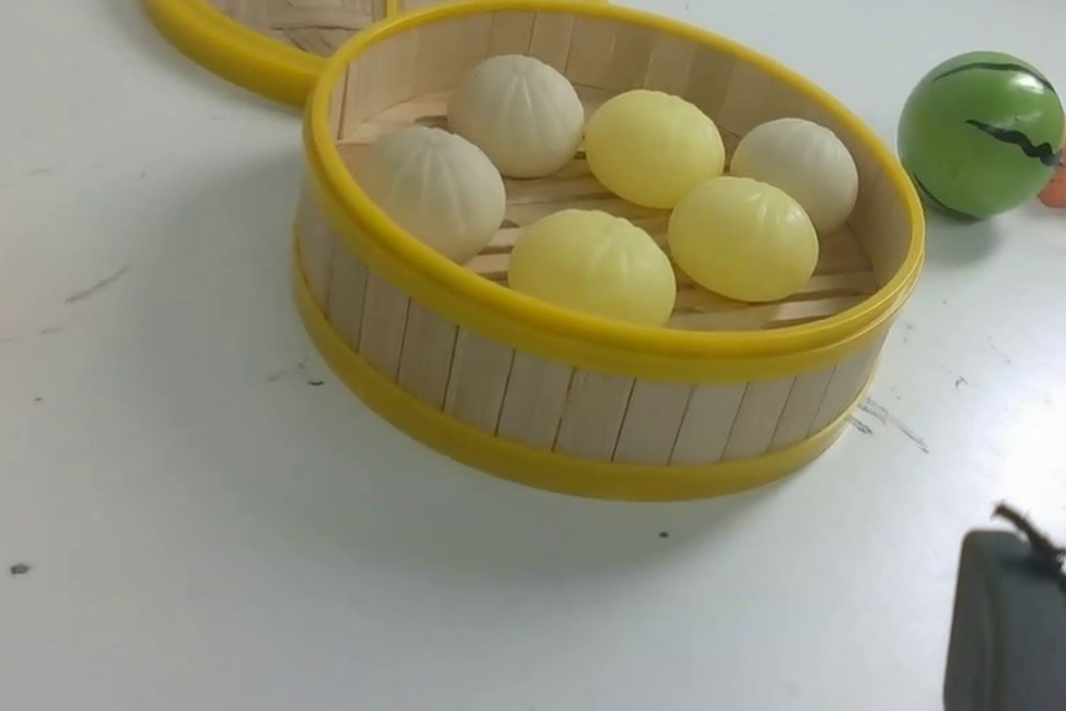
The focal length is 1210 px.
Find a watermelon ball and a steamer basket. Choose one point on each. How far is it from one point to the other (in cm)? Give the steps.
Watermelon ball: at (984, 113), depth: about 53.9 cm
Steamer basket: at (601, 409), depth: about 36.2 cm
Difference across the image: about 19.8 cm
Depth difference = 53.9 - 36.2 = 17.7 cm
Total distance = sqrt(difference across the image^2 + depth difference^2) = sqrt(19.8^2 + 17.7^2) = 26.6 cm
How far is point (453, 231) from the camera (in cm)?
39.4
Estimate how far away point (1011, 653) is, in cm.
9.3
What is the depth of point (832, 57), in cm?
69.8
